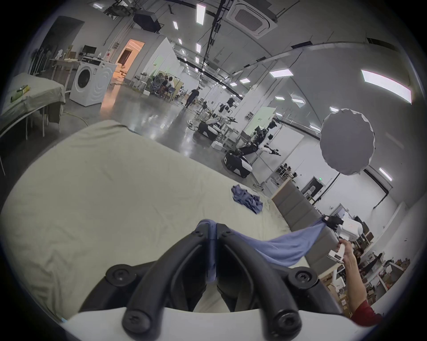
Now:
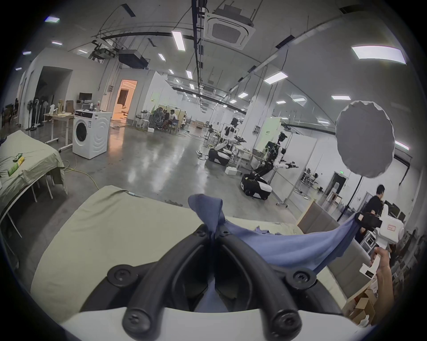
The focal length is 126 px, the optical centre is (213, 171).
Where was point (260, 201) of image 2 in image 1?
[239, 178]
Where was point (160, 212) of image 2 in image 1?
[156, 149]
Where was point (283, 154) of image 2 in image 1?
[269, 139]
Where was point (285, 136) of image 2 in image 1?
[275, 125]
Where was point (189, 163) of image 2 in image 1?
[179, 129]
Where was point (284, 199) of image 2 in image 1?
[261, 182]
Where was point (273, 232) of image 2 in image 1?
[250, 194]
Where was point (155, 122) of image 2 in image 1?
[152, 86]
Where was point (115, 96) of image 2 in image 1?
[119, 54]
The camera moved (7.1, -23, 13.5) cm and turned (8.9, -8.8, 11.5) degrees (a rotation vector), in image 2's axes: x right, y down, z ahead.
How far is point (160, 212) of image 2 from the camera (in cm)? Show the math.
In image 1: (156, 149)
Lens distortion: too large to triangulate
Depth ≈ 78.0 cm
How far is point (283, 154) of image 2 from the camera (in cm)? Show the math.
In image 1: (269, 139)
Lens distortion: too large to triangulate
Depth ≈ 227.1 cm
